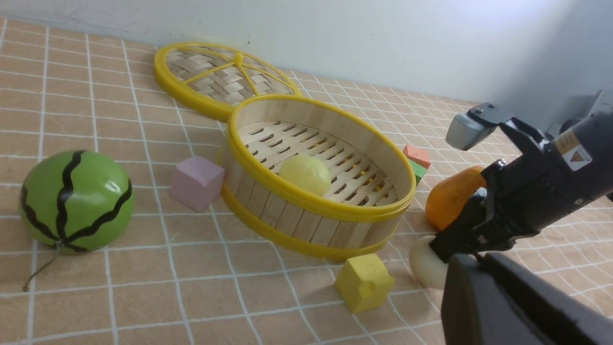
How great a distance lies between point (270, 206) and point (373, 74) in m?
0.593

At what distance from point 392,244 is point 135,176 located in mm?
278

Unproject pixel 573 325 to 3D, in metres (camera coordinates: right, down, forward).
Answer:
(0.052, 0.029, 0.085)

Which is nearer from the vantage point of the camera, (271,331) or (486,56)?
(271,331)

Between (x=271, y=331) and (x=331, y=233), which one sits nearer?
(x=271, y=331)

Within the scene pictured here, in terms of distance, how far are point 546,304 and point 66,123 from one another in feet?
1.549

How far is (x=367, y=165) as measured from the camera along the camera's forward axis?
21.76 inches

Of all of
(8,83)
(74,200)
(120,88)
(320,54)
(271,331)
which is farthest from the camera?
(320,54)

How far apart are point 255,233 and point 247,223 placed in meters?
0.012

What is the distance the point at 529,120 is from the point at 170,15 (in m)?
1.048

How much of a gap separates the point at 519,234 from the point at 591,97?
119.5 cm

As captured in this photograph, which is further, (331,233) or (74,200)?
(331,233)

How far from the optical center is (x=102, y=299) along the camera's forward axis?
306 mm

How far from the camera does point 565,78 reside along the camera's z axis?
1.193m

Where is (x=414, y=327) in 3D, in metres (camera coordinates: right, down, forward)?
(0.093, 0.134, 0.387)

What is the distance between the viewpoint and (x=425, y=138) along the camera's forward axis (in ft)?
2.562

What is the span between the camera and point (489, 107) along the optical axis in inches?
13.65

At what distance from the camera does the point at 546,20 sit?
3.317 feet

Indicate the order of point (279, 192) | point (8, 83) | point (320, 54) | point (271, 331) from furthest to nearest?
point (320, 54) → point (8, 83) → point (279, 192) → point (271, 331)

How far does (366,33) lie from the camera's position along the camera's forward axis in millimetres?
835

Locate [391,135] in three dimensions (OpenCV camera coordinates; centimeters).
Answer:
(13.9, -7.2, 73.6)

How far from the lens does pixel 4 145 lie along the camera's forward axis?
0.391 m

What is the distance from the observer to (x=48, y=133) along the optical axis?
1.392ft
